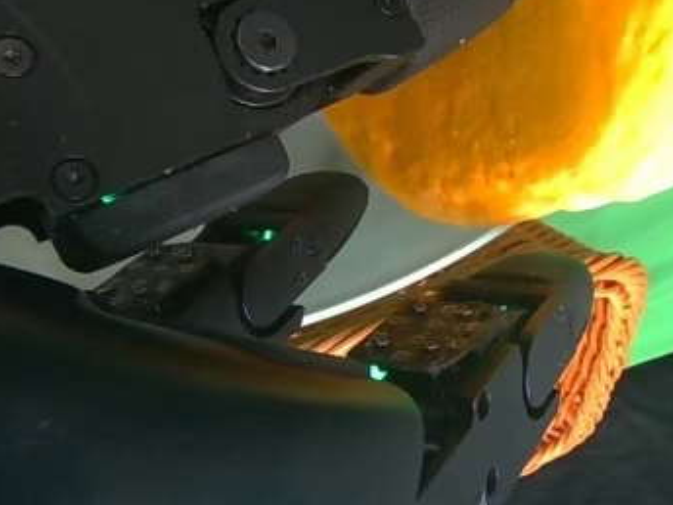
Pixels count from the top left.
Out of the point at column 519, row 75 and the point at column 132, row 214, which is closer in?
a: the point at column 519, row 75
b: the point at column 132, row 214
b
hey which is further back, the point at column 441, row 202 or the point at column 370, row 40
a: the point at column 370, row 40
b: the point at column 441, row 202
b
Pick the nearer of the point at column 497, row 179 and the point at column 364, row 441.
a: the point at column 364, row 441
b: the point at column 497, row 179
a
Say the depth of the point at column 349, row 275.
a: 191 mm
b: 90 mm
a
